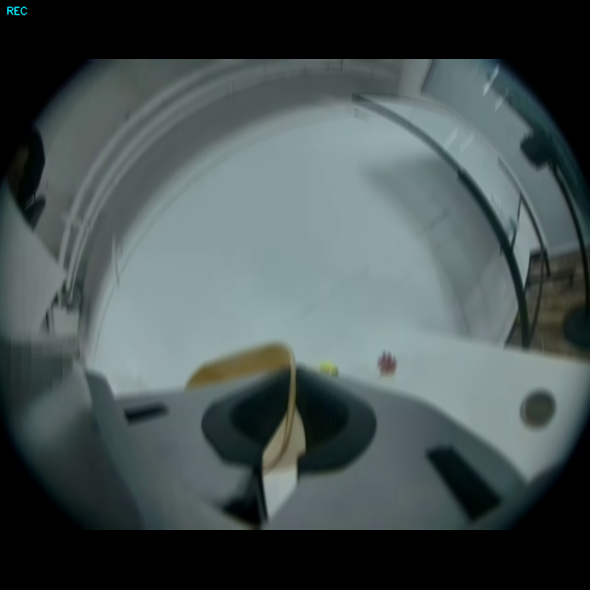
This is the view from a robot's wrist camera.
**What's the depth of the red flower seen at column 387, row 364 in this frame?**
Depth: 12.9 inches.

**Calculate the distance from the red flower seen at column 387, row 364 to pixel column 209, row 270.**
~30.7 inches

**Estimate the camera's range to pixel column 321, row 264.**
Roughly 20.9 inches from the viewpoint.

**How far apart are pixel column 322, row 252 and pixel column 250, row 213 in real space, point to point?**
15.5 inches or so.

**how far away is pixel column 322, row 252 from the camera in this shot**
Roughly 21.0 inches from the viewpoint.

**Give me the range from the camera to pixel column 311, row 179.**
22.3 inches or so.

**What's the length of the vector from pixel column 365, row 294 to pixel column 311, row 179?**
They're about 24.0 inches apart.

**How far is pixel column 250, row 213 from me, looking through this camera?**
Its depth is about 23.1 inches.

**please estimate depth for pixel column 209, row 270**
About 23.1 inches.

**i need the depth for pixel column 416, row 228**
The camera is 19.5 inches from pixel column 416, row 228.

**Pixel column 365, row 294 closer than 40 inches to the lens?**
yes

